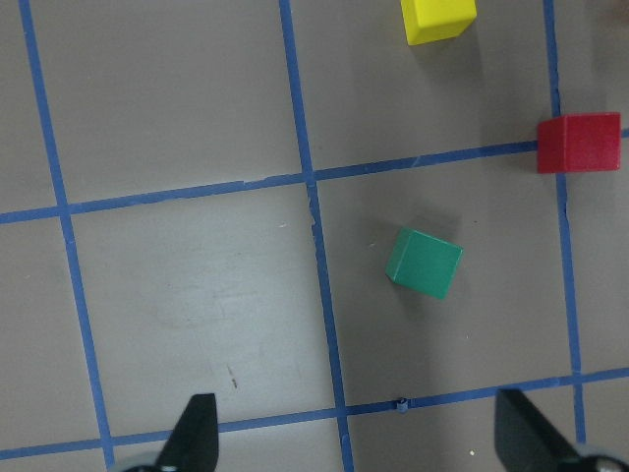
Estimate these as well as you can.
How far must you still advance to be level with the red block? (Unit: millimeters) 238 mm
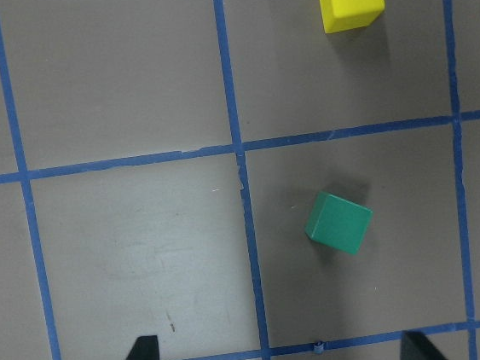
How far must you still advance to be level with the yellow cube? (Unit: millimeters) 239 mm
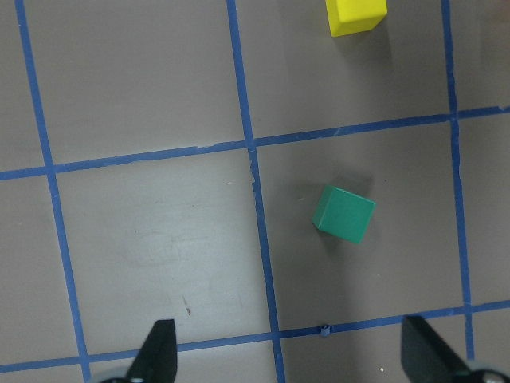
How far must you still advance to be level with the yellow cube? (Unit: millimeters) 239 mm
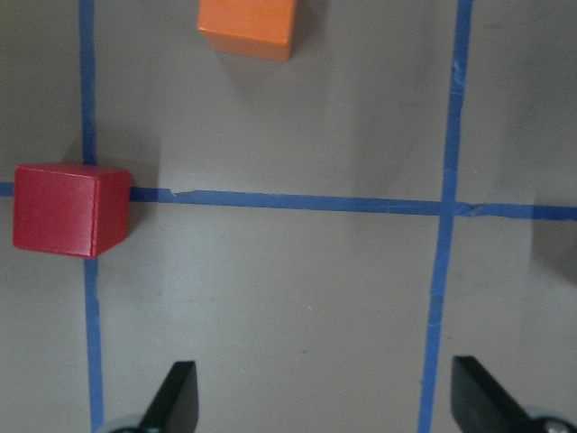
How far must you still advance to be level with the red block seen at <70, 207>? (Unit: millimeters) 85 mm
